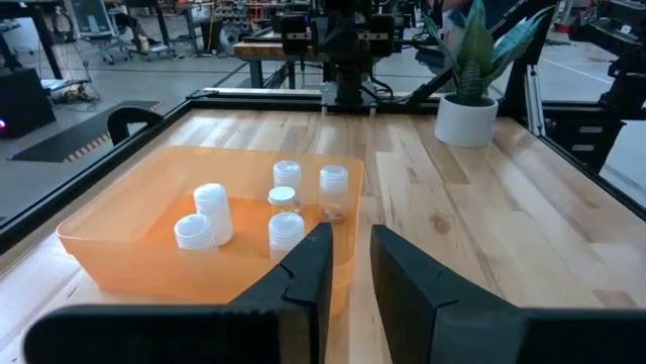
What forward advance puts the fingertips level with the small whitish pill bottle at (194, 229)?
Still 155 millimeters.
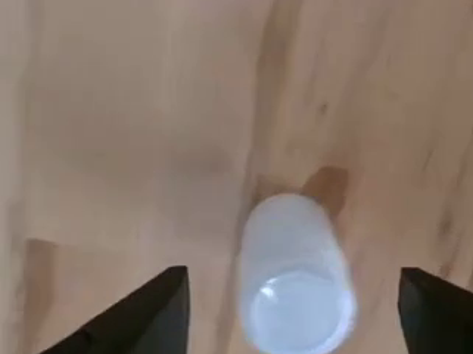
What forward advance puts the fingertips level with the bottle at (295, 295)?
Still 14 millimeters.
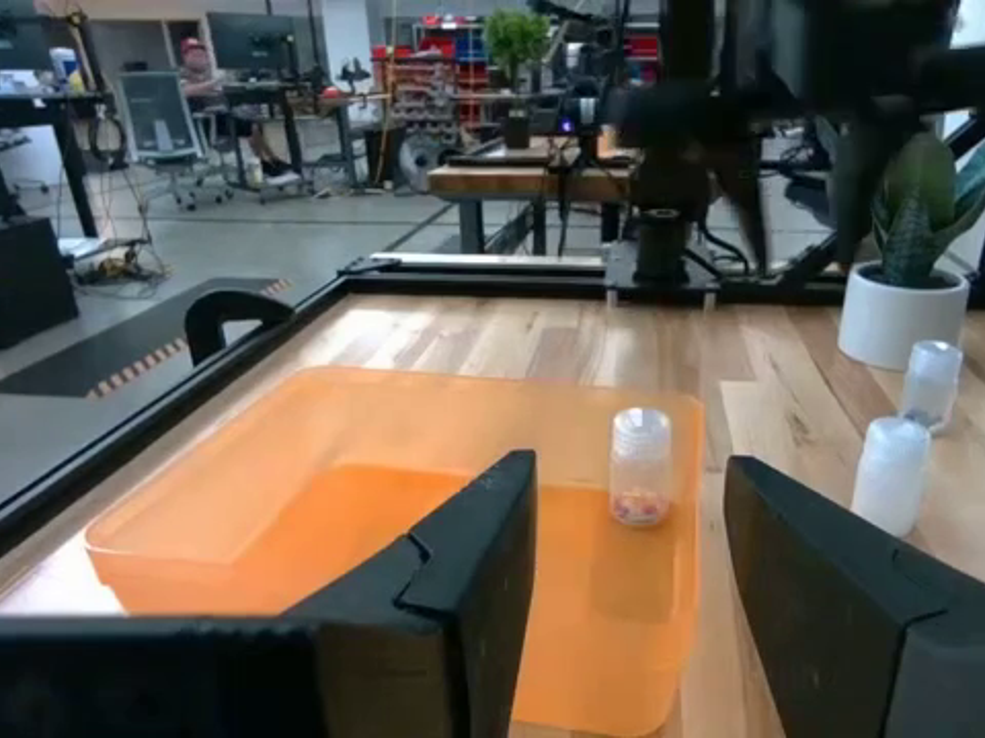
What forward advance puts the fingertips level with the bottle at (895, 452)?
Still 223 millimeters.
